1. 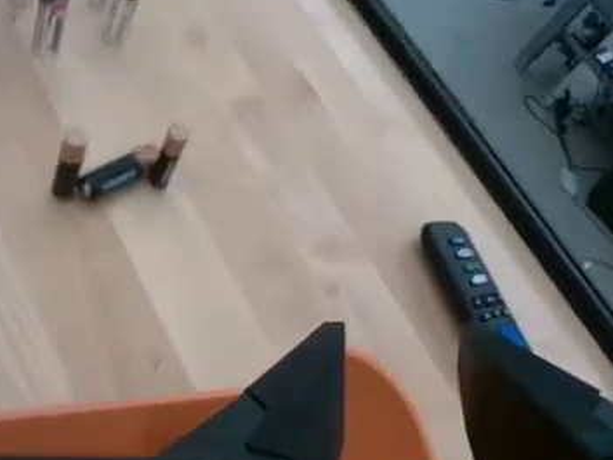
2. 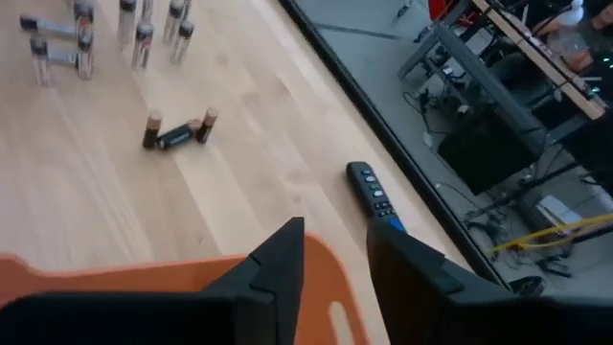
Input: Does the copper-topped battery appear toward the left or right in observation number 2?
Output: left
